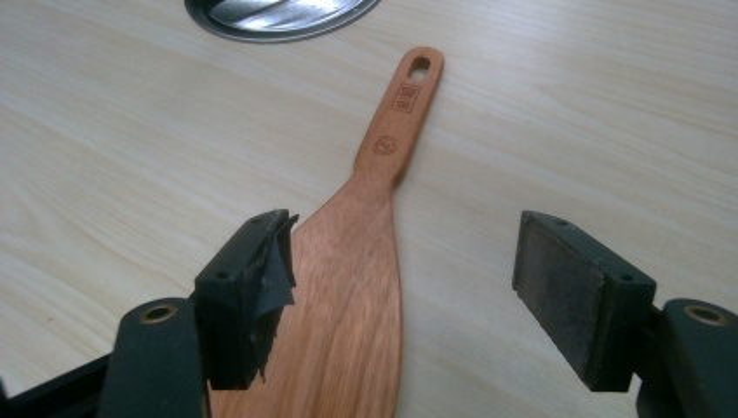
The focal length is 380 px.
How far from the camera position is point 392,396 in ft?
0.437

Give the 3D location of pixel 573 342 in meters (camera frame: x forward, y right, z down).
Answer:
(0.076, 0.041, 0.027)

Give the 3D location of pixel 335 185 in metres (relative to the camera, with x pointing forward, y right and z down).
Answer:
(0.183, -0.016, -0.011)

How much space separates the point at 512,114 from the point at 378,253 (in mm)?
109

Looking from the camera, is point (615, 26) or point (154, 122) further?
point (615, 26)

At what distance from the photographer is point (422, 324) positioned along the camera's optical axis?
0.489ft

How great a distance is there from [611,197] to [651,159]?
0.033 metres

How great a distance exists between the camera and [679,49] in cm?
22.0

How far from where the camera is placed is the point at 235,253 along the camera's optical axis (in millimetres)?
75

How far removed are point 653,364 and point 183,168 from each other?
197 mm

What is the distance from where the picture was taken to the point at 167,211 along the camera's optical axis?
0.589 ft

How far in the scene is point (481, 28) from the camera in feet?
0.777

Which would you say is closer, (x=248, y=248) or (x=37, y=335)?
(x=248, y=248)

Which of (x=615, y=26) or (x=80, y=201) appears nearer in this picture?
(x=80, y=201)

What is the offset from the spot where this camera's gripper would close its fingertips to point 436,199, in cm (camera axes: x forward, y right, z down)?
(6.4, 2.3, -1.1)

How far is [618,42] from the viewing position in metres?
0.225

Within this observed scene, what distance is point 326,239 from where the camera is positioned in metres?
0.161

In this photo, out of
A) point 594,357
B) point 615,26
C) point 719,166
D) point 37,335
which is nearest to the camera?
point 594,357

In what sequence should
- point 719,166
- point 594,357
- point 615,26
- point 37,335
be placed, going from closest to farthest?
point 594,357, point 37,335, point 719,166, point 615,26

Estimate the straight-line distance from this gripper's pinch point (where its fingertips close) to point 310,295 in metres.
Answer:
0.058

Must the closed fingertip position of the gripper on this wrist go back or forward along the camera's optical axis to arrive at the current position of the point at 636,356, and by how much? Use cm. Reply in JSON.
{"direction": "back", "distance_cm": 4.5}

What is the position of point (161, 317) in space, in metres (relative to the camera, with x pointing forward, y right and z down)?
(0.063, -0.035, 0.018)

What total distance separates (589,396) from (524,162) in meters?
0.103

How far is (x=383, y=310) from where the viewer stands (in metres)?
0.146

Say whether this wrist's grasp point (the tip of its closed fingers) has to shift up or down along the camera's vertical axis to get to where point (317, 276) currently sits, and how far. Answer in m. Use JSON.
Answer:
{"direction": "down", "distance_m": 0.021}

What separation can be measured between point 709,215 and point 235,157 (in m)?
0.223

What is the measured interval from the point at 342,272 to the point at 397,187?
0.168 feet
